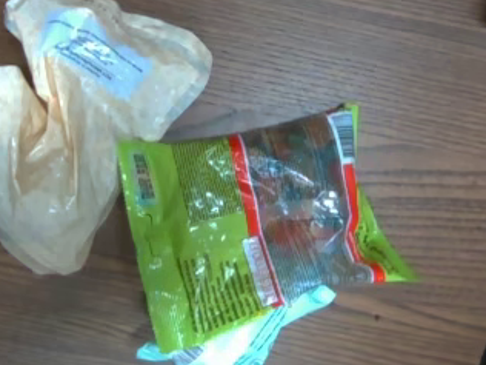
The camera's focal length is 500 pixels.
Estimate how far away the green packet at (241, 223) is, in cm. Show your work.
Real size ≈ 16.2 cm
Edge pixels: (137, 250), (362, 193)
Size in the image = √((362 - 137)² + (250 - 193)²) = 232 px
Depth = focal length · real size / size in the image = 500 · 16.2 / 232 = 34.9 cm
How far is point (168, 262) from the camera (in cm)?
33.1
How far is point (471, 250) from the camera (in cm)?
39.0
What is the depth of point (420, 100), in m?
0.379
